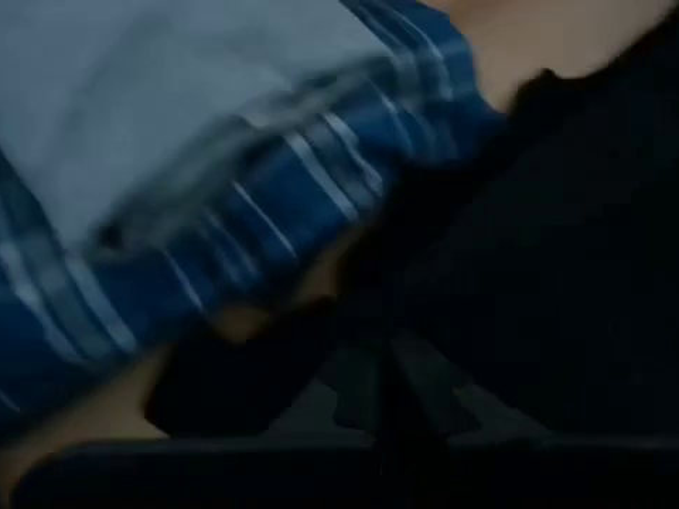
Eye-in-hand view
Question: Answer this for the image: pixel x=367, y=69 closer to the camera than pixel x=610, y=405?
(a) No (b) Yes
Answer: (b) Yes

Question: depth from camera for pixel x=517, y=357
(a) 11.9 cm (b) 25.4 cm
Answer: (b) 25.4 cm

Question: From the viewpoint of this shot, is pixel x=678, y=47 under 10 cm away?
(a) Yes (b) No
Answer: (b) No

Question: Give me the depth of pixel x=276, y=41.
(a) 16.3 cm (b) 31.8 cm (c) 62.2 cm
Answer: (a) 16.3 cm

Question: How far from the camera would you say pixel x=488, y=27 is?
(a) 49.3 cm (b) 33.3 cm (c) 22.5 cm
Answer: (b) 33.3 cm

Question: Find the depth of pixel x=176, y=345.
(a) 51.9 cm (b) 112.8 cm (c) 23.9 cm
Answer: (c) 23.9 cm

